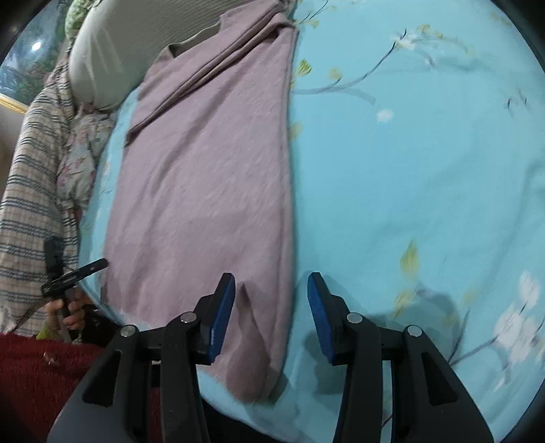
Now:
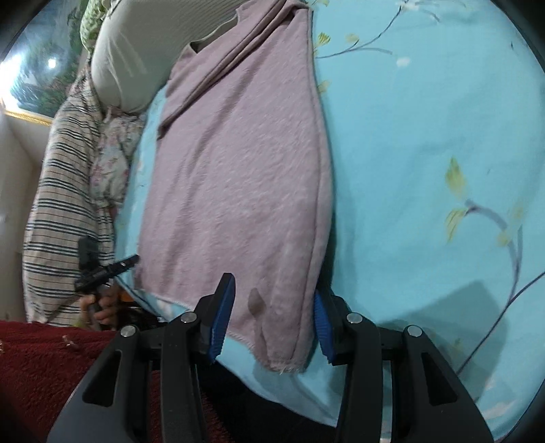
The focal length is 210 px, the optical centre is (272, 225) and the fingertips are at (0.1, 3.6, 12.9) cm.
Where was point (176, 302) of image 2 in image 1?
[142, 321]
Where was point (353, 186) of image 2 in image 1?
[311, 257]
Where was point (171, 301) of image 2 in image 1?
[137, 319]
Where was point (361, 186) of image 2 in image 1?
[319, 256]
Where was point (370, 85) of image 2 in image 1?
[344, 139]
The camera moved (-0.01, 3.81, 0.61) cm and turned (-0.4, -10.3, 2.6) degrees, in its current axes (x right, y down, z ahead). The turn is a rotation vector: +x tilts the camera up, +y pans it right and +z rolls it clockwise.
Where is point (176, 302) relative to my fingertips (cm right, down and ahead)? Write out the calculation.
Match in image 1: (142, 321)
Lens distortion: too large to triangulate
Depth ≈ 22.0 cm
Right of the camera ≈ -11.4 cm
Down from the camera ≈ 9.1 cm
Offset = (right, down, depth) - fingertips = (-11.4, 9.1, 22.0) - (0.1, 3.6, 12.9) = (-11.5, 5.5, 9.1) cm
Between the fingers? no
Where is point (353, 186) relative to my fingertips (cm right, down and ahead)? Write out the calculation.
Match in image 1: (311, 257)
Lens distortion: small
Corrected for the turn = (311, 257) rotated by (0.4, 10.3, -2.6) degrees = (353, 254)
Parallax in y = 254 - 186 = 68 px
Pixels from centre = 254 - 225 = 29 px
Depth = (focal length * move down - pixels from centre * move ahead) / parallax = (210 * 3.81 - 29 * 0.61) / 68 = (800.1 - 17.69) / 68 = 782.41 / 68 = 11.5 cm
Right of the camera ≈ 4.7 cm
Down from the camera ≈ -2.3 cm
Offset = (right, down, depth) - fingertips = (4.7, -2.3, 11.5) - (0.1, 3.6, 12.9) = (4.6, -5.9, -1.4) cm
Between the fingers? no
